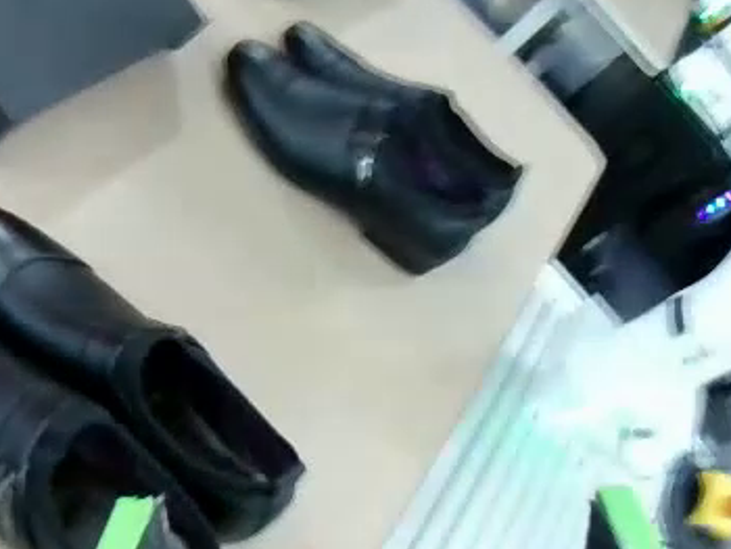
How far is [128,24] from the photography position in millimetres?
535

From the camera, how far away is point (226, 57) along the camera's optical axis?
0.650 metres

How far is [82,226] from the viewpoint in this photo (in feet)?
1.684

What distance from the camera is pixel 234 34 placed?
701 mm

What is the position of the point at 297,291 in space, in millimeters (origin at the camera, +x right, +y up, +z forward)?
(-54, -13, 595)

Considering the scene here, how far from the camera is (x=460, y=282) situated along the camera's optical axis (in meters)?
0.710

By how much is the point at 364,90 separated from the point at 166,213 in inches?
8.35

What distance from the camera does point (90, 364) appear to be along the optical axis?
38.9cm

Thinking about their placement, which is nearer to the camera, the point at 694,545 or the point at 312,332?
the point at 312,332

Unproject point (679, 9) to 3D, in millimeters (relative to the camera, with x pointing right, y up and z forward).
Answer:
(966, 828, 2112)

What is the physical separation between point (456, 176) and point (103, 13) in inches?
12.65

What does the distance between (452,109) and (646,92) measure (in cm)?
133.5

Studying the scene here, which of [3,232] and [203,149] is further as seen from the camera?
[203,149]

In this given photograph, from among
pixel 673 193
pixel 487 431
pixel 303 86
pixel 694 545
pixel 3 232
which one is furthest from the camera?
pixel 673 193

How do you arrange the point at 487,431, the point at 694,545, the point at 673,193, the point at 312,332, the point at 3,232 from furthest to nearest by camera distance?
the point at 673,193
the point at 694,545
the point at 487,431
the point at 312,332
the point at 3,232

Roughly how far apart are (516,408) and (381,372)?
1.096 feet

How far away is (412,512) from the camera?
0.728 meters

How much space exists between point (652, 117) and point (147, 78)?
60.90 inches

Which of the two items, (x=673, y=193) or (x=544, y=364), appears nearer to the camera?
(x=544, y=364)

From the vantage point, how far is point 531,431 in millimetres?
871

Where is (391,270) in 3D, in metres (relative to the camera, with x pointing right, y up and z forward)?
(0.023, 0.004, 0.667)

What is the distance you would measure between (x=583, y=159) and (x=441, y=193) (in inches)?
16.61

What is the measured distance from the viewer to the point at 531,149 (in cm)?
90.8
